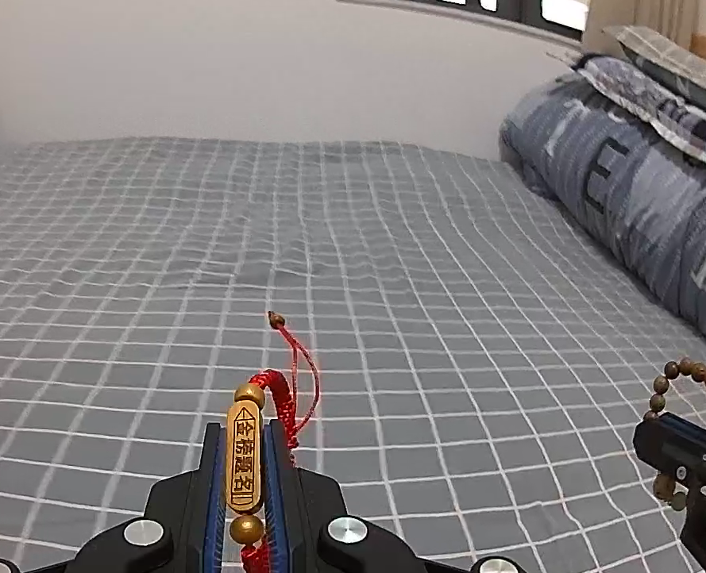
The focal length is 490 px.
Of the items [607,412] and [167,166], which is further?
[167,166]

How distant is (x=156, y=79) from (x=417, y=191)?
2.232 feet

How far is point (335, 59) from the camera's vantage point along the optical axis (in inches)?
43.97

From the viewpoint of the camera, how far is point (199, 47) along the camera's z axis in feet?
3.431

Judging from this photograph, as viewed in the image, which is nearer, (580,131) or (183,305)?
(183,305)

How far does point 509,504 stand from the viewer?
34.0 cm

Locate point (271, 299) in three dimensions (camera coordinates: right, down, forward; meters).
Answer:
(-0.100, 0.016, 0.602)

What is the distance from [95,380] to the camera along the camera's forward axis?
40.3 centimetres

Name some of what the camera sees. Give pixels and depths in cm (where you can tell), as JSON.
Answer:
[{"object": "grey checked sheet", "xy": [325, 248], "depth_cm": 77.4}, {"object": "red cord bracelet", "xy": [284, 394]}]

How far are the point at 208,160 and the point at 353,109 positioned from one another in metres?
0.392

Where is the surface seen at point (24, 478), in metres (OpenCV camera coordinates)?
(-0.235, 0.141, 0.278)

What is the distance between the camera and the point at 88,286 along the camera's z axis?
572 millimetres

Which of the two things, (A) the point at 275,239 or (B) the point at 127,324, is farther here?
(A) the point at 275,239

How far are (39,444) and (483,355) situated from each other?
46.0cm

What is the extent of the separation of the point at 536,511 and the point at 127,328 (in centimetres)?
44.9

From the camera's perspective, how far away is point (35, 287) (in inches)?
21.57

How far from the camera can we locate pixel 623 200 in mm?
829

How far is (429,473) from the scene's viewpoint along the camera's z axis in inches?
14.25
